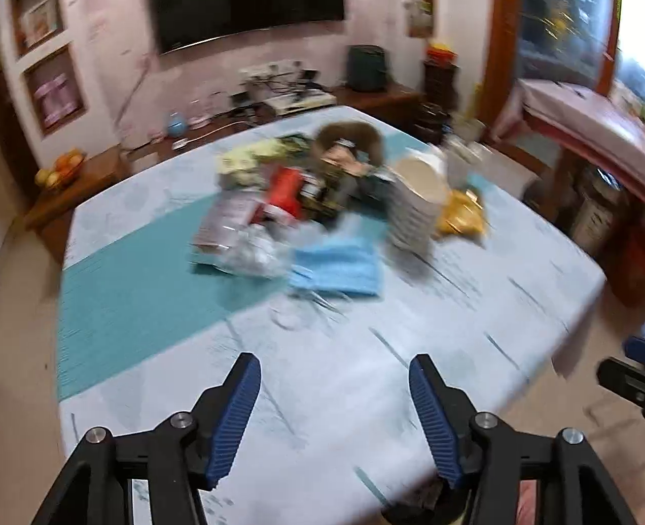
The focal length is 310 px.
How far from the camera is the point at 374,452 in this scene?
20.4 centimetres

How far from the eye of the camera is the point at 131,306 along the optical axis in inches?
12.26

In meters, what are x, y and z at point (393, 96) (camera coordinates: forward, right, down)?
(1.752, 0.435, -1.052)

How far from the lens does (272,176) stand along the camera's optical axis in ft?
1.410

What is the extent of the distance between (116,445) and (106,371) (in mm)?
260

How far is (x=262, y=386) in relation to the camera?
24.7cm

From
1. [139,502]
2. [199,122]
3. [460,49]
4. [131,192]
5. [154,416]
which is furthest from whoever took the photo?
[460,49]

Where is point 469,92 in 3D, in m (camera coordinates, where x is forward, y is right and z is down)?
(1.984, 1.113, -1.339)

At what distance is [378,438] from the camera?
211 millimetres

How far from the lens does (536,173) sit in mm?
1851

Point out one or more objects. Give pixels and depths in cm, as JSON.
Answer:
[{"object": "soft light-blue cloth-like wad", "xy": [337, 267], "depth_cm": 31.1}]

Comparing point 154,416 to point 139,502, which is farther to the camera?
point 154,416

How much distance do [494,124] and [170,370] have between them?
8.338 ft

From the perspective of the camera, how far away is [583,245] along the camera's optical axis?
45.51 inches

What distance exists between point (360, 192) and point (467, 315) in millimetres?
207

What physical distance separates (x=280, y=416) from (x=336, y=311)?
4.43 inches

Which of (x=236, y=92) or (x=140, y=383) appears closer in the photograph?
(x=140, y=383)

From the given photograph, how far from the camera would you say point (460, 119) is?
2.061 meters
